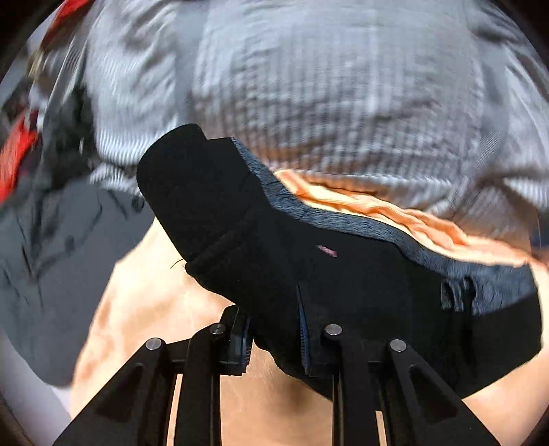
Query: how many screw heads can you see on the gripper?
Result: There are four screw heads visible on the gripper.
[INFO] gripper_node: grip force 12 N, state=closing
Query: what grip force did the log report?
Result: The log reported a grip force of 12 N.
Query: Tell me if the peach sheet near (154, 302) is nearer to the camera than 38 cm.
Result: yes
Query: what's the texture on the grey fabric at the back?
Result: It has fine ribbed stripes and looks bunched up.
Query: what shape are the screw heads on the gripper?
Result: Small and round
